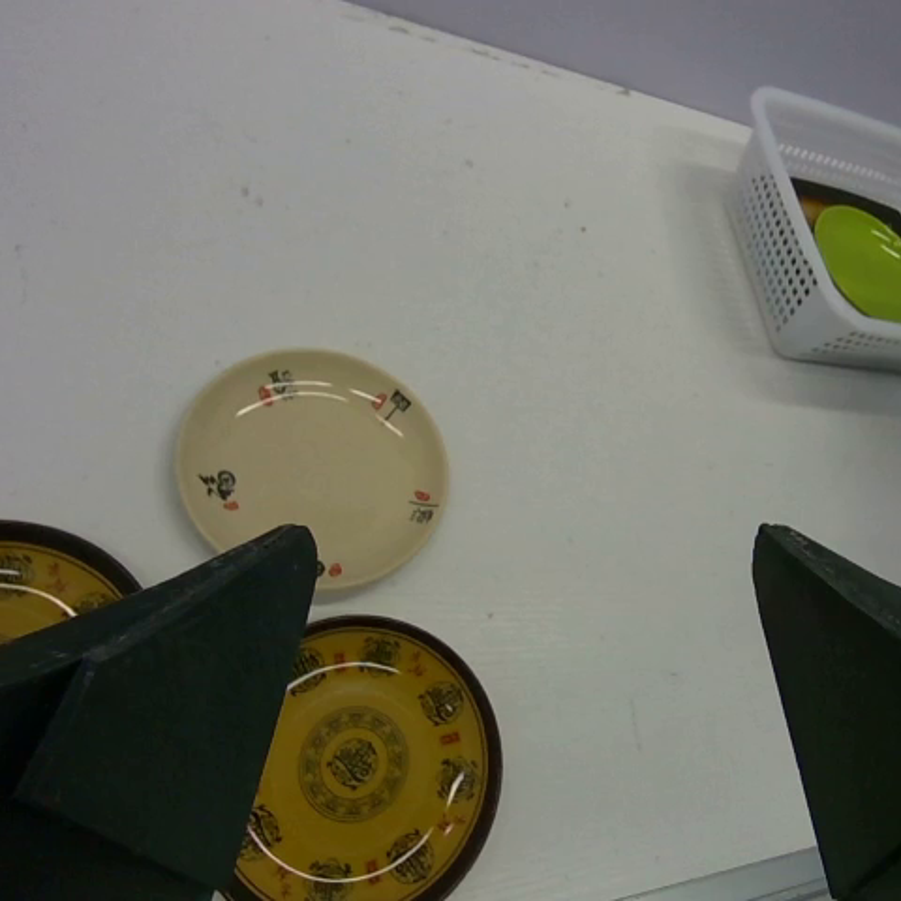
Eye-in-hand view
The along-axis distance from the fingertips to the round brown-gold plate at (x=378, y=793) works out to 21mm.
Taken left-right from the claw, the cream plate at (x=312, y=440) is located 140mm to the left.
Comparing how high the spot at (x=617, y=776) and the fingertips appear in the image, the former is lower.
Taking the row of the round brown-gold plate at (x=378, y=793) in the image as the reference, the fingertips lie above it.
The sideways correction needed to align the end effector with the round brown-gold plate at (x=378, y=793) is 86mm to the left.
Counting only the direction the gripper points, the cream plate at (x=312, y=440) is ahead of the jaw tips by 201mm.
